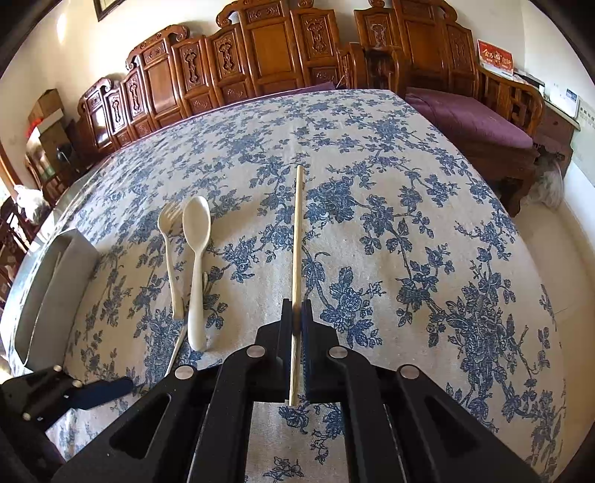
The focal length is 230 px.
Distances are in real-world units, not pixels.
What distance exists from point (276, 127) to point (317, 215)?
247mm

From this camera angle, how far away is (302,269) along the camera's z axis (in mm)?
172

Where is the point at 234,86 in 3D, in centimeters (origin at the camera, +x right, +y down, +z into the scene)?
(-33.7, -89.3, 97.5)

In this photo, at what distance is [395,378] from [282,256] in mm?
131

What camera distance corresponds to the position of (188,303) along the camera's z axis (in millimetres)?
170

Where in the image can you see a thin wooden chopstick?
(295, 237)

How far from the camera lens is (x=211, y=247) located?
20.3 centimetres

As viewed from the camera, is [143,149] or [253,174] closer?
[253,174]

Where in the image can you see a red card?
(495, 57)

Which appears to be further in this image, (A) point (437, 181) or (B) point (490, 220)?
(A) point (437, 181)

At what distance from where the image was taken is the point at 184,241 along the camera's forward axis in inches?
8.50

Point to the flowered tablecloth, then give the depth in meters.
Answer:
[389, 230], 0.179 meters

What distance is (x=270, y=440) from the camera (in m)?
0.10

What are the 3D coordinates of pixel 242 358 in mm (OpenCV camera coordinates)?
(-19, 39, 75)

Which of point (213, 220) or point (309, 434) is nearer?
point (309, 434)

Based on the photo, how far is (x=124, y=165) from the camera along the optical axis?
1.530ft

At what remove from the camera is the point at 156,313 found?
0.17 m

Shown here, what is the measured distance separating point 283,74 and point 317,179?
3.551 feet

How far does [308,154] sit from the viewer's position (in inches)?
10.89

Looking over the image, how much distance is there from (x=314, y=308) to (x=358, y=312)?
0.03 metres
